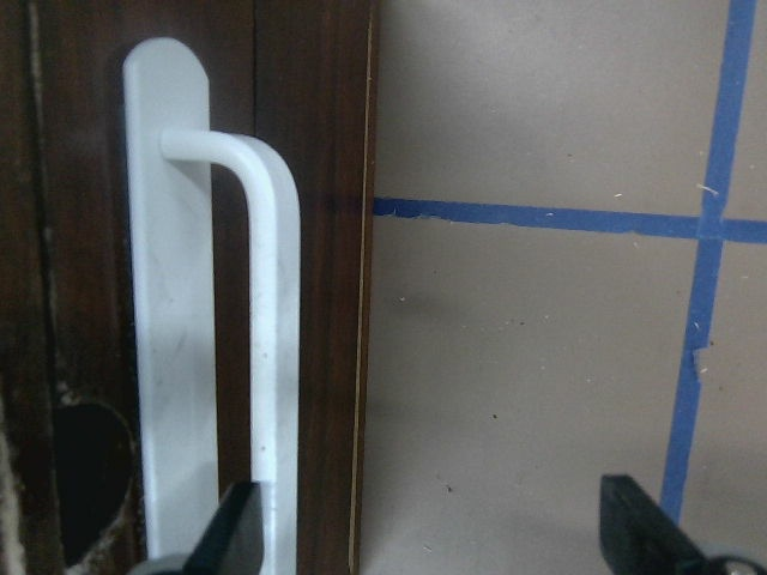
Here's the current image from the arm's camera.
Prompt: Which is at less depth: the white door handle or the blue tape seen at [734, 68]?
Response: white door handle

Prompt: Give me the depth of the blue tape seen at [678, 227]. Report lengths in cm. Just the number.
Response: 25

